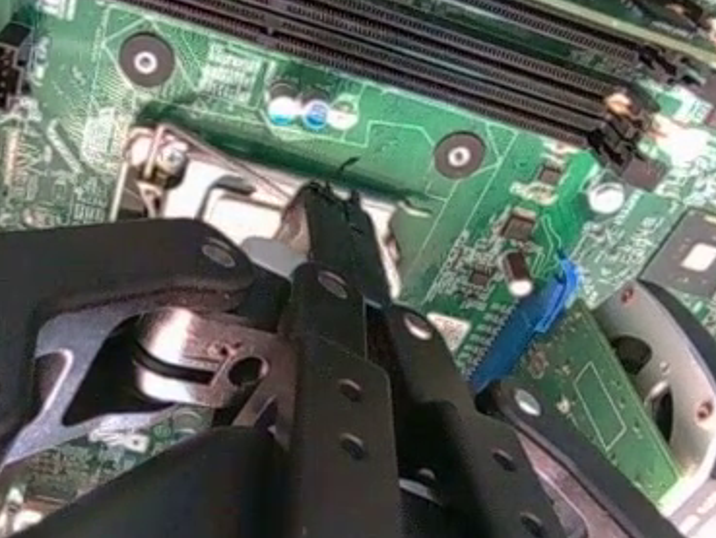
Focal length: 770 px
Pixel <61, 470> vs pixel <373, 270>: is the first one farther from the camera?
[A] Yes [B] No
[A]
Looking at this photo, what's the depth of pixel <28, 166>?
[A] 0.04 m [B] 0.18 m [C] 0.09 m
[B]
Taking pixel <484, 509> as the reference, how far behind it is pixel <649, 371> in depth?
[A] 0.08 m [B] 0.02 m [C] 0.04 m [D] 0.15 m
[A]
